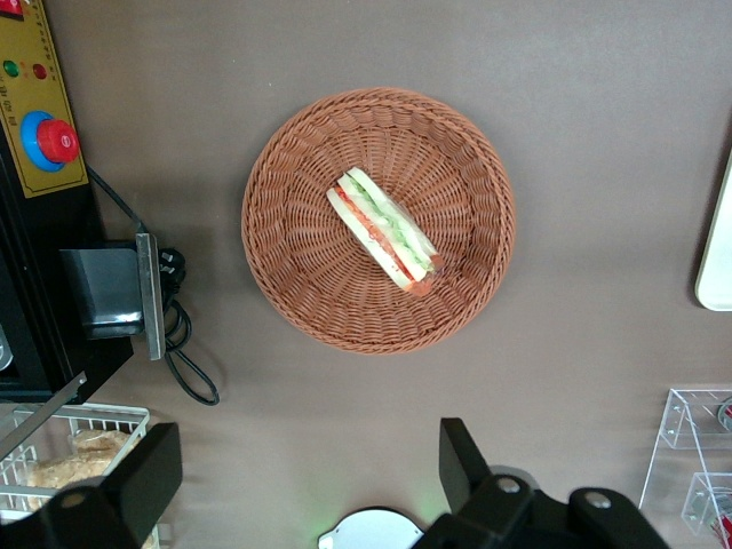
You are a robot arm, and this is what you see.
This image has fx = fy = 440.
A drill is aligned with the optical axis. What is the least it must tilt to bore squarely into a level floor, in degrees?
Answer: 21°
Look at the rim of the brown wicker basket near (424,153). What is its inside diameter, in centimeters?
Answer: 27.4 cm
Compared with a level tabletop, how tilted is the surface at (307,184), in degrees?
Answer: 1°
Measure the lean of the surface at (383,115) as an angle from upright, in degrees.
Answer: 29°
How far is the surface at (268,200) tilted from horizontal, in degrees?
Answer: 61°
